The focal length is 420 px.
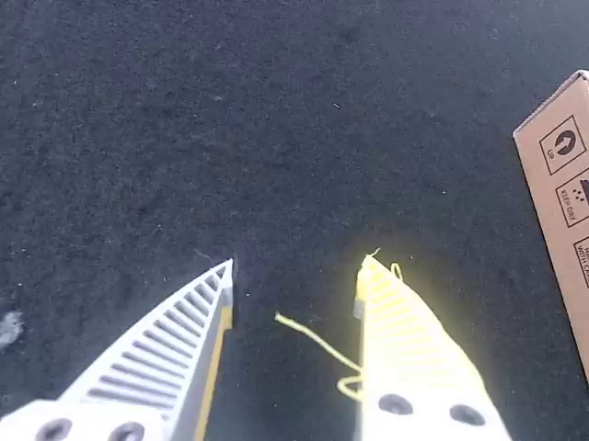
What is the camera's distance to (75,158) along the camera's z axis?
190mm

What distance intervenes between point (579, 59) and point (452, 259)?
0.219m

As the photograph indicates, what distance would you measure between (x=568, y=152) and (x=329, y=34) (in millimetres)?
150

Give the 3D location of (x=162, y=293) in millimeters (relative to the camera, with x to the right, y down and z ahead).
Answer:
(-49, 32, 170)

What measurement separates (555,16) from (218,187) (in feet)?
1.026

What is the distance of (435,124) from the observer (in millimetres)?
245

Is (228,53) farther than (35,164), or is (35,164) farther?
(228,53)

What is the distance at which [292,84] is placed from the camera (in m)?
0.236

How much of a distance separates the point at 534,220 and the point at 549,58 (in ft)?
0.482

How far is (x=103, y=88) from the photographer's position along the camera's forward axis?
0.691 ft

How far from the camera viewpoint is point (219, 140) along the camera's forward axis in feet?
0.689

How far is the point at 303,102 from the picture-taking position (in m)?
0.232

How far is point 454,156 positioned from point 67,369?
213mm

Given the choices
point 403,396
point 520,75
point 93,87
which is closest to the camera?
point 403,396

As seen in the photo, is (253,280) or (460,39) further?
(460,39)

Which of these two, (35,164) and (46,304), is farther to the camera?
(35,164)

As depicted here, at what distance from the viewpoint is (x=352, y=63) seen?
0.834 feet

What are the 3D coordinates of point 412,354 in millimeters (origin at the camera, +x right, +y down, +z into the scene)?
(29, 32, 95)

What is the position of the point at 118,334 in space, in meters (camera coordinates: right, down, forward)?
(-0.063, 0.046, 0.159)

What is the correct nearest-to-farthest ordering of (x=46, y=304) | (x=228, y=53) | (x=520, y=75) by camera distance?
(x=46, y=304) → (x=228, y=53) → (x=520, y=75)

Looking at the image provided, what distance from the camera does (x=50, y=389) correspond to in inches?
5.77

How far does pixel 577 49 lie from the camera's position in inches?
12.37

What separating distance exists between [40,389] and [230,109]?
0.149 metres
